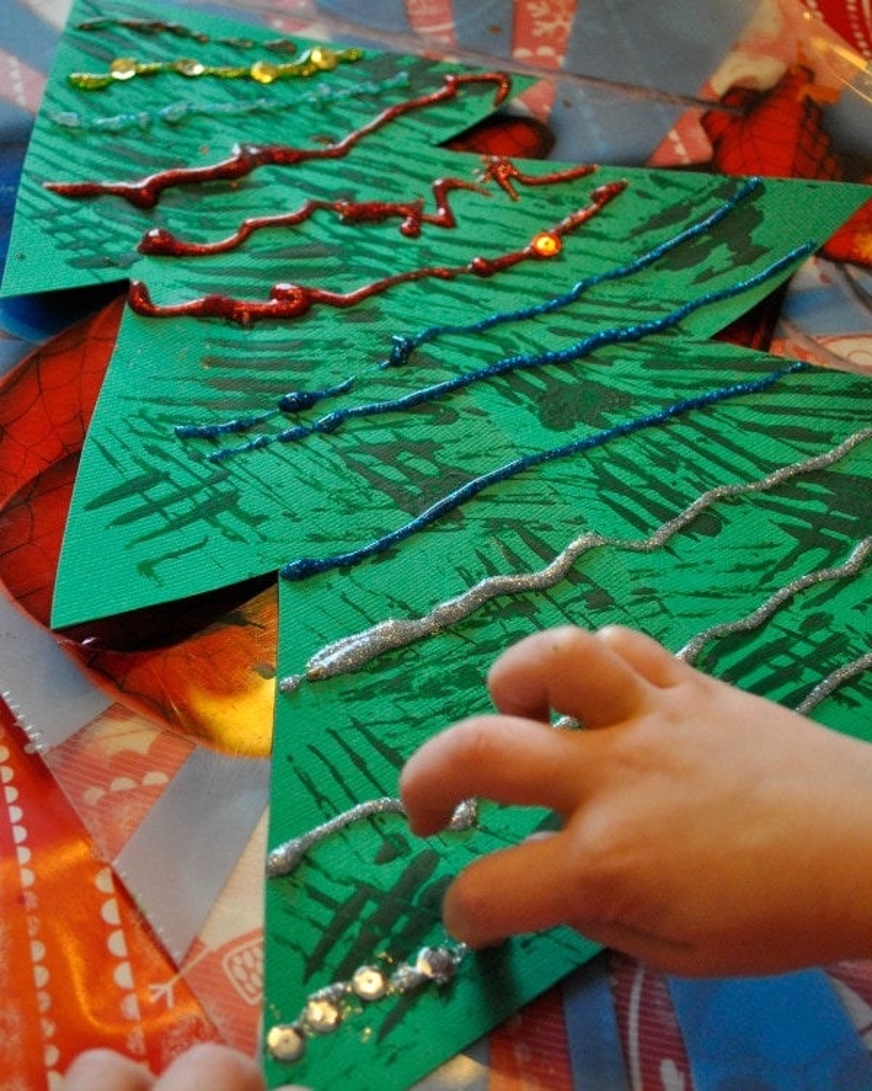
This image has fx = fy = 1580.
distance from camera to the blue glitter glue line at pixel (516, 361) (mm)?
Somewhere near 325 mm.

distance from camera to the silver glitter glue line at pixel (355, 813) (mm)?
Somewhere near 269 mm.

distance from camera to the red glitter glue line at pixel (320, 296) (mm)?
Somewhere near 331 mm.

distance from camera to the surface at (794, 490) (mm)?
Somewhere near 314 mm.

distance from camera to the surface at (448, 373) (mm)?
Somewhere near 323 mm.

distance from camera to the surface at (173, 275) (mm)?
Somewhere near 330 mm.

